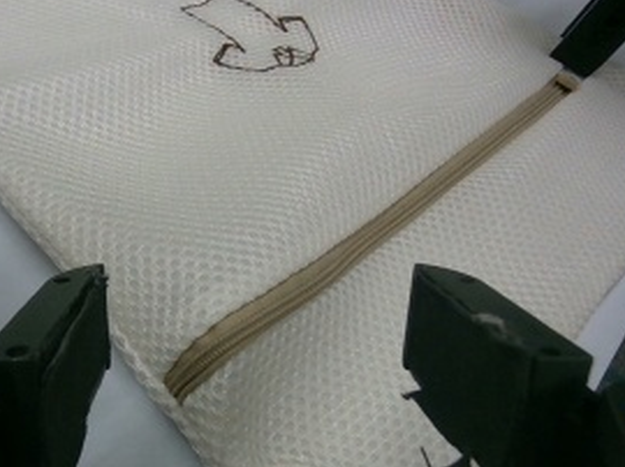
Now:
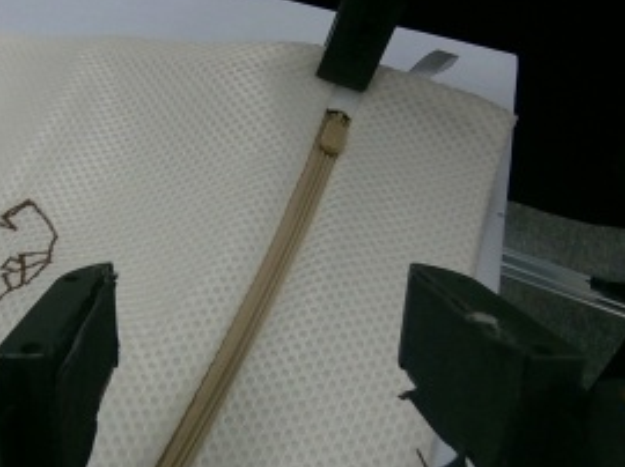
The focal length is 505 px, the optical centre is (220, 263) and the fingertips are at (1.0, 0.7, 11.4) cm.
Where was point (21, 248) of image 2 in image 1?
[291, 45]
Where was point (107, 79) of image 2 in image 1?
out of view
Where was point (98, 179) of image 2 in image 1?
[358, 32]
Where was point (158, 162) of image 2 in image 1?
[412, 41]
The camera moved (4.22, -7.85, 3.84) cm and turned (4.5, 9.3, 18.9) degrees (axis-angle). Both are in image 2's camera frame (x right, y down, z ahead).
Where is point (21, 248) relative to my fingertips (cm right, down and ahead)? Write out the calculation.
In image 1: (291, 45)
Lens distortion: small
With the camera's turn undone = (291, 45) rotated by (-4.5, -9.3, -18.9) degrees = (143, 92)
Disparity in y = 92 - 248 = -156 px
Pixels from centre = 92 - 263 = -171 px
Depth = (focal length * move down - pixels from centre * move ahead) / disparity = (505 * (-7.85) - (-171) * 3.84) / (-156) = (-3964.25 - (-656.64)) / (-156) = -3307.61 / (-156) = 21.2 cm
Right of the camera = (x - centre x) * depth / focal length = (21 - 220) * 21.2 / 505 = -8.4 cm
Down from the camera = (y - centre y) * depth / focal length = (248 - 263) * 21.2 / 505 = -0.6 cm
From the fingertips = (right, down, depth) - fingertips = (-8.4, -0.6, 21.2) - (1.0, 0.7, 11.4) = (-9.4, -1.3, 9.8) cm
Would the fingertips close on that exact spot? no
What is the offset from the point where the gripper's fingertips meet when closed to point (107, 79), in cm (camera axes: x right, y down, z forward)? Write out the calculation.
In image 1: out of view, so can't triangulate
Depth by eye: about 26.5 cm
Right of the camera = (x - centre x) * depth / focal length = (107 - 220) * 26.5 / 505 = -5.9 cm
Down from the camera = (y - centre y) * depth / focal length = (79 - 263) * 26.5 / 505 = -9.7 cm
From the fingertips = (right, down, depth) - fingertips = (-5.9, -9.7, 26.5) - (1.0, 0.7, 11.4) = (-6.9, -10.4, 15.1) cm
Would the fingertips close on that exact spot? no
